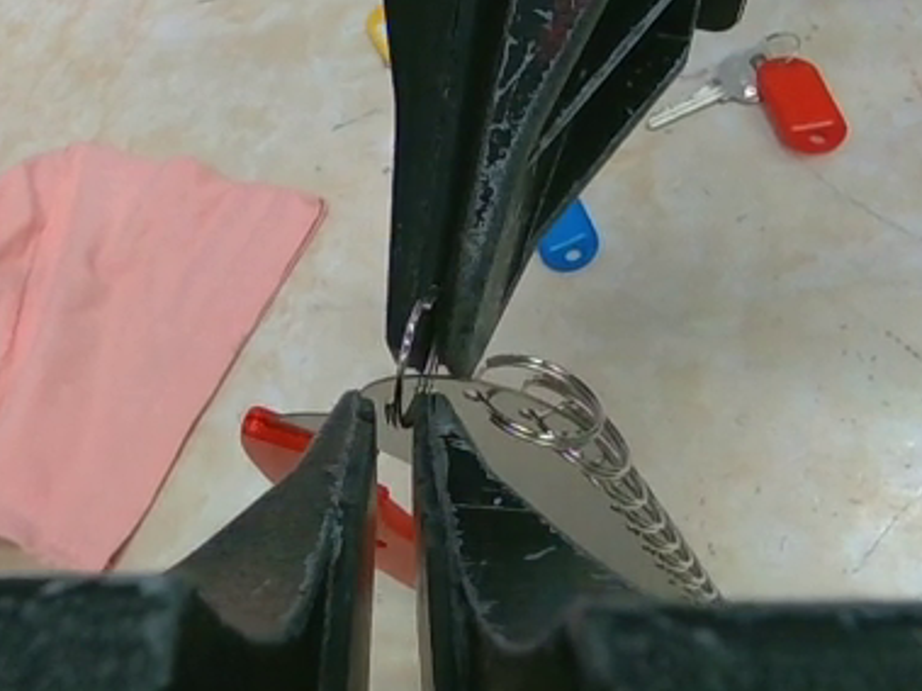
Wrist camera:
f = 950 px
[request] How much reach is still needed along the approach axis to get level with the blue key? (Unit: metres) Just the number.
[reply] 0.157
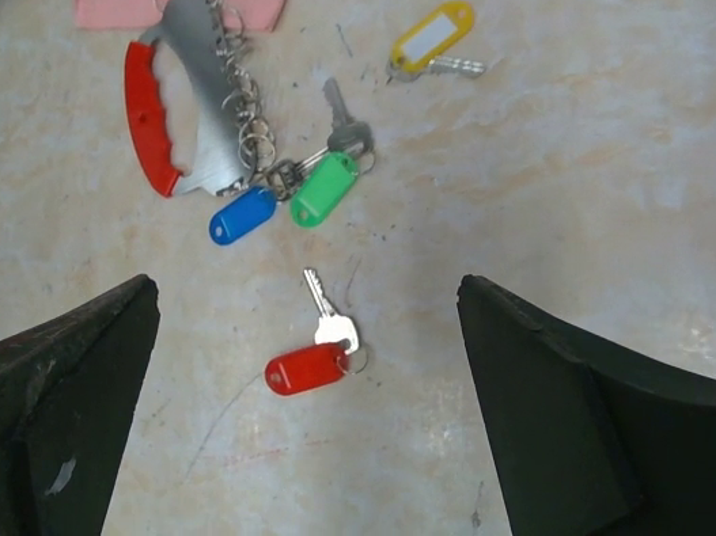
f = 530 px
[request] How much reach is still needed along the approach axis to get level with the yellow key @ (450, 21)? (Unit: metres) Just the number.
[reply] 0.180
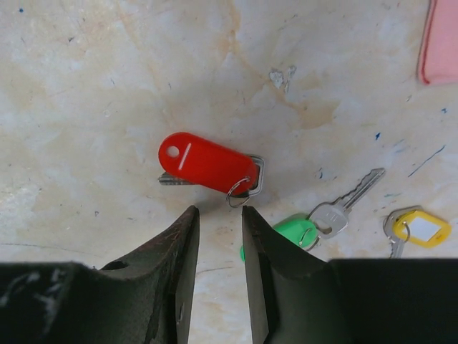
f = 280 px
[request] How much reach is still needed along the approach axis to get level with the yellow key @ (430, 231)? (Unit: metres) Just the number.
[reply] 0.008
